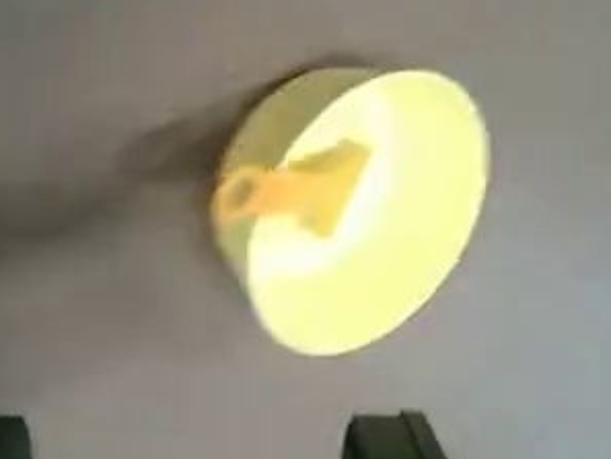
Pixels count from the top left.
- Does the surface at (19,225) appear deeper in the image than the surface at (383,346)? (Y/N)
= N.
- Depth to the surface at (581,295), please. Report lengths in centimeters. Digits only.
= 54.0
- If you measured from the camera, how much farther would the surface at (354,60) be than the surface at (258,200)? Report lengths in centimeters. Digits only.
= 5.5
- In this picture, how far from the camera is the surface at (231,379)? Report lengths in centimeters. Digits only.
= 36.9
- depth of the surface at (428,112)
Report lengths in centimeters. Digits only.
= 32.8
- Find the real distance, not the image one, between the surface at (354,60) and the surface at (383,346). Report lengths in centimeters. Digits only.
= 16.6
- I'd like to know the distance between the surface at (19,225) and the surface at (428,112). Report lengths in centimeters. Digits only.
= 16.7
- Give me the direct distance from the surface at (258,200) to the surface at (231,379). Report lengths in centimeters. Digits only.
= 12.4
